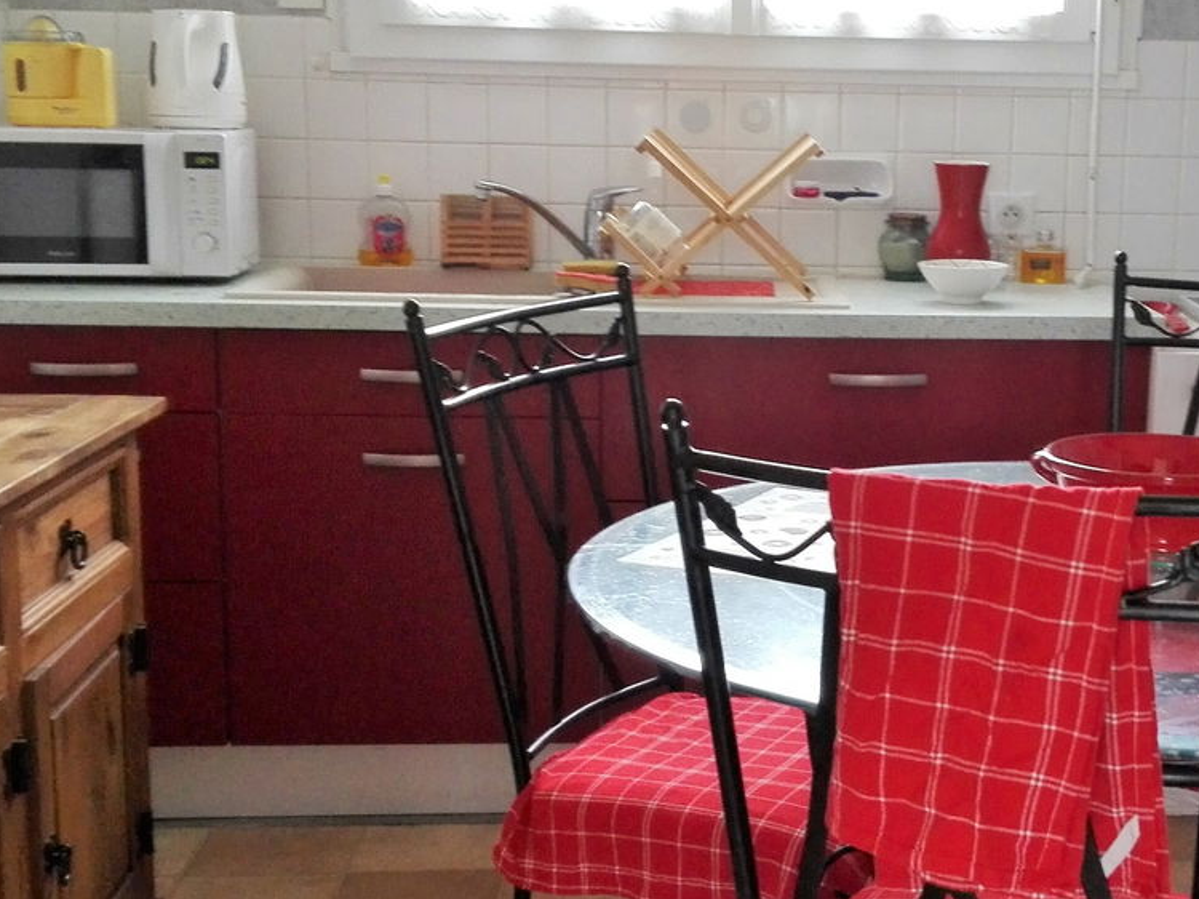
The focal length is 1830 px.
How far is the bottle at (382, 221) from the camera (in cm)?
334.1
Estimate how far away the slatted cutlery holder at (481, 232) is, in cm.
340.1
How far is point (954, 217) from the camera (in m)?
3.329
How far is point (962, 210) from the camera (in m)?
3.329
